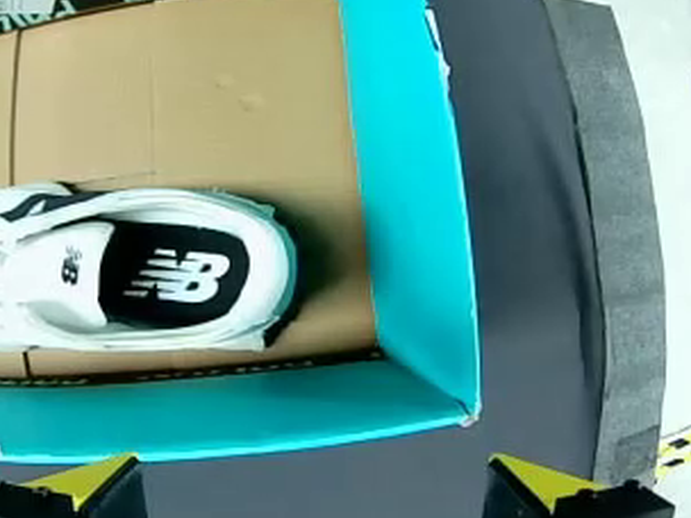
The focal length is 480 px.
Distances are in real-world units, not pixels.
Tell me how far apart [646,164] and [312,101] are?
1.040ft

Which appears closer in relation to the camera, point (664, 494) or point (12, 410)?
point (12, 410)

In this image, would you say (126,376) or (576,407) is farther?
(576,407)

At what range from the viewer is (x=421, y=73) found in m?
0.195

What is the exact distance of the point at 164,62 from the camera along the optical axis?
30.7cm

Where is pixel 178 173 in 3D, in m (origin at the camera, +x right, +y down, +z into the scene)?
(-0.112, -0.059, 0.307)

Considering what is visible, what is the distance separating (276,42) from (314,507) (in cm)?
34.2

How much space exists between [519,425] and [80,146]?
393 mm

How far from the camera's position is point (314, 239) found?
0.319m

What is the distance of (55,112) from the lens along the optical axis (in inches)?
11.47

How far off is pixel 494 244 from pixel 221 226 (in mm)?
204

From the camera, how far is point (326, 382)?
0.830 feet

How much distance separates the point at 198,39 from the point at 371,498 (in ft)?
1.189

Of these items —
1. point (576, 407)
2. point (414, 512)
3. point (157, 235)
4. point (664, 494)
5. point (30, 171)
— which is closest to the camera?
point (157, 235)

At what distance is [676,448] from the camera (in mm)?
1279

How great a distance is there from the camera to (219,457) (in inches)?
12.04

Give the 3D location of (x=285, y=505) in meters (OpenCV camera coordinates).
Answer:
(-0.042, 0.179, 0.313)

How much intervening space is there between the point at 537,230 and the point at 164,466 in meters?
0.332

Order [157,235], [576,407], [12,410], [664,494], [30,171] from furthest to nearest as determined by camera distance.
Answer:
[664,494] → [576,407] → [30,171] → [157,235] → [12,410]

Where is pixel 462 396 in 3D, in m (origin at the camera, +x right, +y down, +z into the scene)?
(0.049, 0.057, 0.189)

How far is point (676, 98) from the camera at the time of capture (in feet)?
4.340

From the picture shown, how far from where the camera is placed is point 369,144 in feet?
0.966

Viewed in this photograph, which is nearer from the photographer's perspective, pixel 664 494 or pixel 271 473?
pixel 271 473
